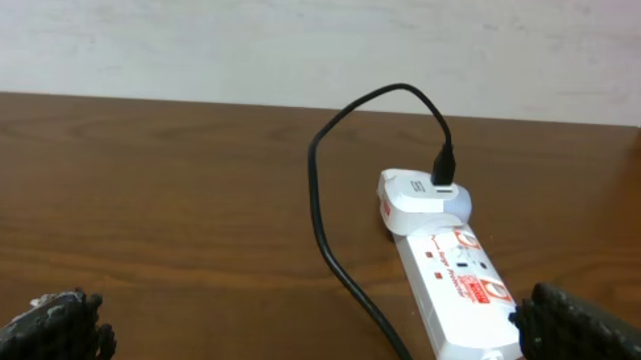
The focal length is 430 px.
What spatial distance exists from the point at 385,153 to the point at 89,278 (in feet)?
1.120

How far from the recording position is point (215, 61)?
1.890 feet

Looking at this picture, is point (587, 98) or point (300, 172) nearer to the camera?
point (300, 172)

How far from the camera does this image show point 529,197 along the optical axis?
469 millimetres

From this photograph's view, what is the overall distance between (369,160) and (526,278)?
0.209 metres

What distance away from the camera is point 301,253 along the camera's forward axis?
35.7cm

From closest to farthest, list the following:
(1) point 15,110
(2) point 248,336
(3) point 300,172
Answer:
(2) point 248,336, (3) point 300,172, (1) point 15,110

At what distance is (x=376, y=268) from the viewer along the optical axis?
350mm

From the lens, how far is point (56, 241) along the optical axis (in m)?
0.339

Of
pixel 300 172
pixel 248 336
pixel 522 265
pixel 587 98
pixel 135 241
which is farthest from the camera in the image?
pixel 587 98

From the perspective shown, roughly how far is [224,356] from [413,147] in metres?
0.359

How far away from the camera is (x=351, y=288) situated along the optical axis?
0.321m

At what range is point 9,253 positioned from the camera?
323mm

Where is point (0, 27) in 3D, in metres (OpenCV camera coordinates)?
(-0.414, -0.198, 0.526)

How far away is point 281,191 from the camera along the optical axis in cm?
43.0

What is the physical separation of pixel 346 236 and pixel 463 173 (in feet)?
0.633

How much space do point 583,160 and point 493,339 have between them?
38.0 centimetres

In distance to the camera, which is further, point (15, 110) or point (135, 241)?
point (15, 110)

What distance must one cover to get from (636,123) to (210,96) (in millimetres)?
655

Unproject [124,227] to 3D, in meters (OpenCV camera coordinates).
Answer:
(-0.170, 0.041, 0.363)

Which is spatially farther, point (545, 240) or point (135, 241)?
point (545, 240)

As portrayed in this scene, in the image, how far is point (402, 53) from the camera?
594 mm

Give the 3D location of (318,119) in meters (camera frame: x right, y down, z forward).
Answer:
(-0.003, -0.084, 0.589)
